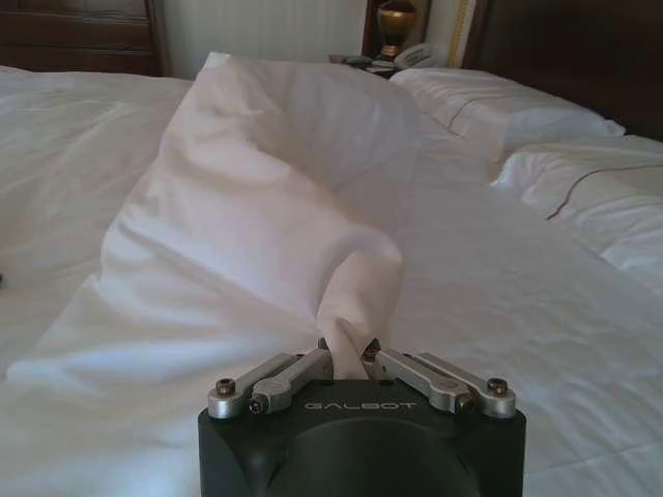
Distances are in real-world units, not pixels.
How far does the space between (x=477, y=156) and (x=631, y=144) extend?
337mm

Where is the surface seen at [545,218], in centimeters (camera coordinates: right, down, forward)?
(43.2, -6.6, 79.8)

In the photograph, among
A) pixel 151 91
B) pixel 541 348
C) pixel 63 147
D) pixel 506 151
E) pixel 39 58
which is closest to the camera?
pixel 541 348

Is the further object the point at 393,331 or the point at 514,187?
the point at 514,187

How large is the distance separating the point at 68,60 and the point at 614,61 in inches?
115.82

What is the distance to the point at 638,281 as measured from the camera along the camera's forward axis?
62.8 centimetres

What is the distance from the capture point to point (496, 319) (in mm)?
542

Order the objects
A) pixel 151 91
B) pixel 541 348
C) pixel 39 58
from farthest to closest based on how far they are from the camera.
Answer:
pixel 39 58 > pixel 151 91 > pixel 541 348

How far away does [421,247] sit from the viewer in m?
0.68

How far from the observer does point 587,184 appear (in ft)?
2.42

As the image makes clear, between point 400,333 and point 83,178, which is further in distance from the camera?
point 83,178

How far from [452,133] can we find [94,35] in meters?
2.47

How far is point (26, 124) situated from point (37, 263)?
0.58 metres

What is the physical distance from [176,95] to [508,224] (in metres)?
1.04

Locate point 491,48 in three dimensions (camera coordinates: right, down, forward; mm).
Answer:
(683, -848, 1671)

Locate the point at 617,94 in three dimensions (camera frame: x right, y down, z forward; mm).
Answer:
(821, -445, 1134)

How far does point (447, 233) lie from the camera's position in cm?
72.3

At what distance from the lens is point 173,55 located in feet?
10.16

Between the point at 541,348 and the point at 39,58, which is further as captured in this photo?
the point at 39,58

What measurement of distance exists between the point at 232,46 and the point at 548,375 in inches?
131.44

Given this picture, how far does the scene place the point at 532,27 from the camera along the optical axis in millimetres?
1434

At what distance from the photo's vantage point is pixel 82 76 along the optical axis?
1.31 m

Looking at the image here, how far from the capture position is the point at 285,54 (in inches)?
127.02
